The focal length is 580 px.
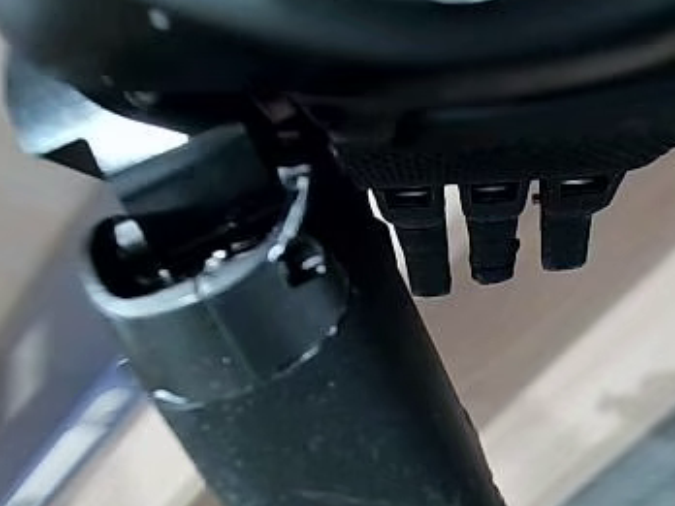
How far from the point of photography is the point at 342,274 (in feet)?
0.222

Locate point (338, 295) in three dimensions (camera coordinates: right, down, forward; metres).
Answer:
(0.000, 0.005, 0.067)

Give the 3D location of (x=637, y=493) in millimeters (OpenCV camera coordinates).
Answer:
(314, 251, 551)

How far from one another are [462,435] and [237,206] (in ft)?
0.147

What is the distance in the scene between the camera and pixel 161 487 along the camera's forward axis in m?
0.383

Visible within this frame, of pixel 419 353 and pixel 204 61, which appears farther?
pixel 419 353

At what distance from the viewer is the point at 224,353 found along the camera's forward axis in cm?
6.5

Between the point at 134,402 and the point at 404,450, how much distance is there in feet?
1.286

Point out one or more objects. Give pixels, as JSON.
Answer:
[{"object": "blue folder", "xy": [47, 400]}]

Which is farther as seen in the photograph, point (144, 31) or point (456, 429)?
point (456, 429)

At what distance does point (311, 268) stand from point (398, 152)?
16mm

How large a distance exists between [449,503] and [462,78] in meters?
0.055

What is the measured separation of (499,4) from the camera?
4.8 centimetres

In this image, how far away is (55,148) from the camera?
0.068 metres

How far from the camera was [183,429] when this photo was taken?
2.83 inches

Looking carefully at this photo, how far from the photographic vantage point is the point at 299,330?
0.065 m

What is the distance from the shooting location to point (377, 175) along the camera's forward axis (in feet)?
0.243

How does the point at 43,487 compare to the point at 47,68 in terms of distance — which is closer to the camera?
the point at 47,68
